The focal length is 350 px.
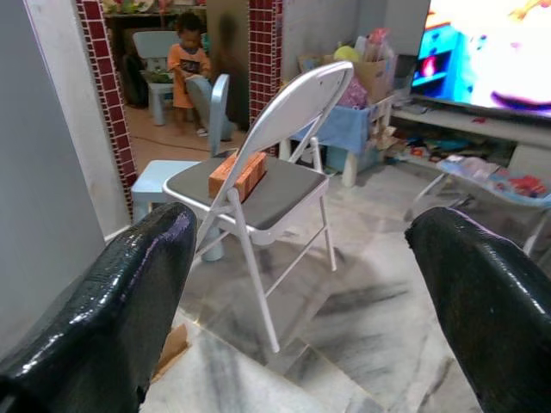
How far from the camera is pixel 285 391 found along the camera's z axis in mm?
869

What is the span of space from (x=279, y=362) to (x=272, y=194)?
451mm

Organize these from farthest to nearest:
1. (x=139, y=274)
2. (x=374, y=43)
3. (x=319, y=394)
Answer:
(x=374, y=43) → (x=319, y=394) → (x=139, y=274)

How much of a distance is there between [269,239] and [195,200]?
0.223 m

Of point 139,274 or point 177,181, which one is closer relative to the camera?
point 139,274

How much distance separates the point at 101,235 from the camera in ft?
2.529

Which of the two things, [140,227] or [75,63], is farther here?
[75,63]

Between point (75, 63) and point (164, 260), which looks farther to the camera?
point (75, 63)

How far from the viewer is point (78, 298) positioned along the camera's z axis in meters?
0.058

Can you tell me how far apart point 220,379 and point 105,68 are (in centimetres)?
96.6

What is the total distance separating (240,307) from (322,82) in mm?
715

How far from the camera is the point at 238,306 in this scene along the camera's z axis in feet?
3.600

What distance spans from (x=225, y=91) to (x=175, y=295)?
1077mm

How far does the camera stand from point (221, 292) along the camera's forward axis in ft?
3.763

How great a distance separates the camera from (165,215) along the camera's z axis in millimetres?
83

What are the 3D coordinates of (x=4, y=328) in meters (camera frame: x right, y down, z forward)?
(-0.502, 0.231, 0.641)

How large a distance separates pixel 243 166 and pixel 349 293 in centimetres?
64.6

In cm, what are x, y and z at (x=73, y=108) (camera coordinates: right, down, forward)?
(-60.0, -28.1, 102.4)

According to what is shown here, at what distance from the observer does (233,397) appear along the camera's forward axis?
0.854 metres

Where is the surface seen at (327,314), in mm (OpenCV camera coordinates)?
(159, 343, 1073)

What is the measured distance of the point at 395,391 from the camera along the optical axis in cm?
87.1

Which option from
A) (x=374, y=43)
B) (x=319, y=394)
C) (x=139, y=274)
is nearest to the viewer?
(x=139, y=274)

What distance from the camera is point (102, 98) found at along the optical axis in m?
1.082
